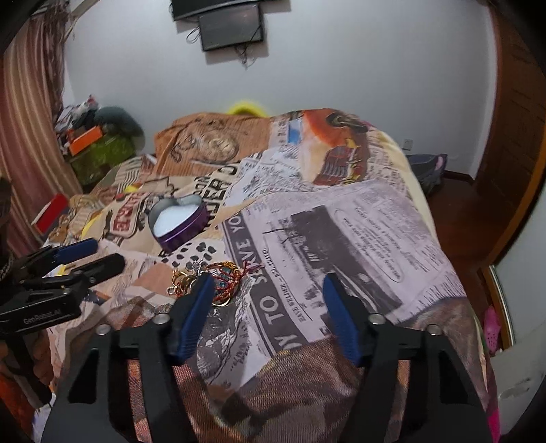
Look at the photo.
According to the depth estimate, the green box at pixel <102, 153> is 116.6 centimeters from the camera.
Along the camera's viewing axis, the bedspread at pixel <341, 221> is 26.9 centimeters out.
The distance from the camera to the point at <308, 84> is 111.8 centimeters.
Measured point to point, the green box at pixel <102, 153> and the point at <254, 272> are 166.1 centimeters apart.
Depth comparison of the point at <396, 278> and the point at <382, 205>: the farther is the point at <382, 205>.
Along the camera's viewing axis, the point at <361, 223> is 26.2 centimeters out.
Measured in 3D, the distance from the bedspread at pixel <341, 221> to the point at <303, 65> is 126.5 centimeters.
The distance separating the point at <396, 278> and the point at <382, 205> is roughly 13.1 centimeters.
